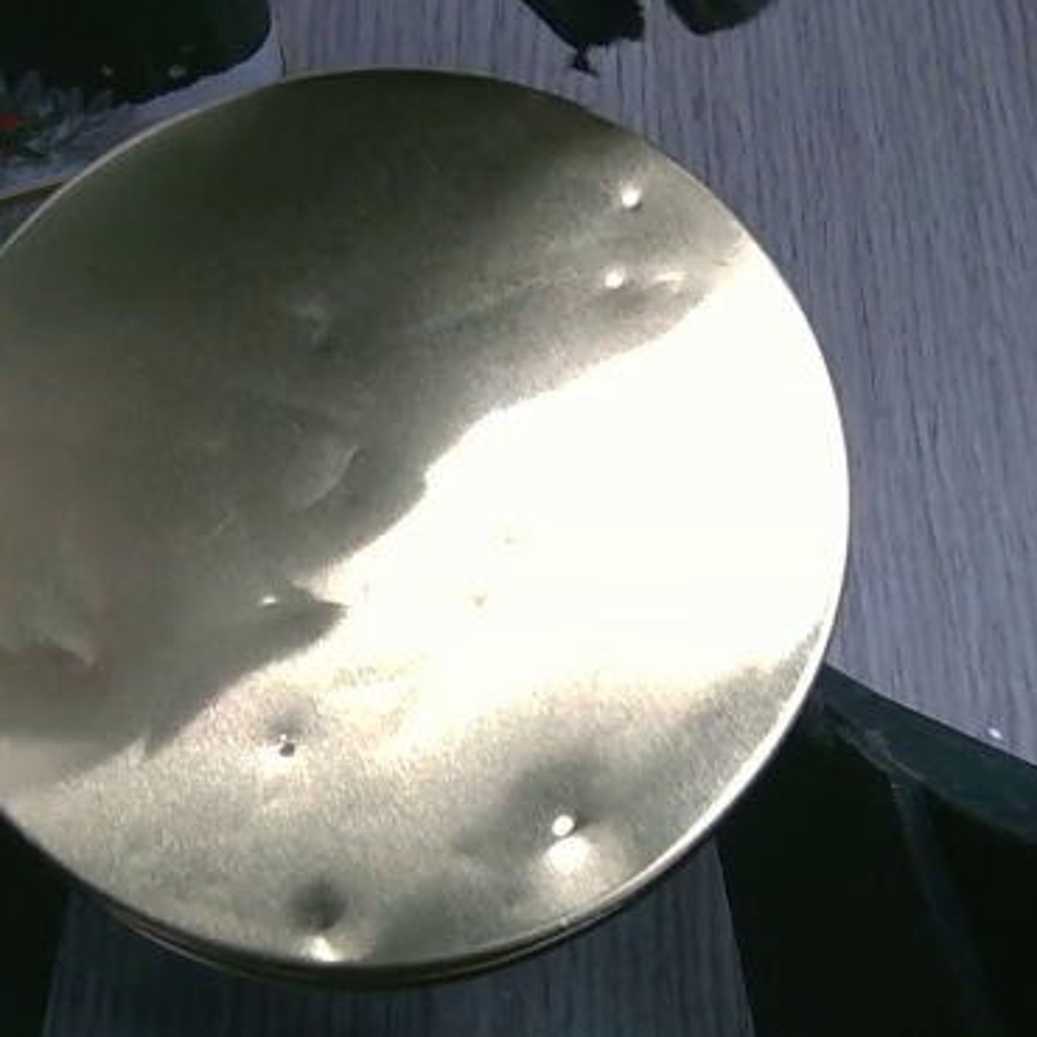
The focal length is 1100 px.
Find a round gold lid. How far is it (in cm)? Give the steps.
Location: (374, 505)
Opposite edges: (44, 851), (706, 189)
Apparent span = √((706 − 44)² + (851 − 189)²) = 936 px
Real span ≈ 7.9 cm
Depth = focal length × real span / apparent span = 1100 × 7.9 / 936 = 9.3 cm
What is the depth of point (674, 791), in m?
0.082
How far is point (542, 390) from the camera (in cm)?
9.3
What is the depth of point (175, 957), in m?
0.143
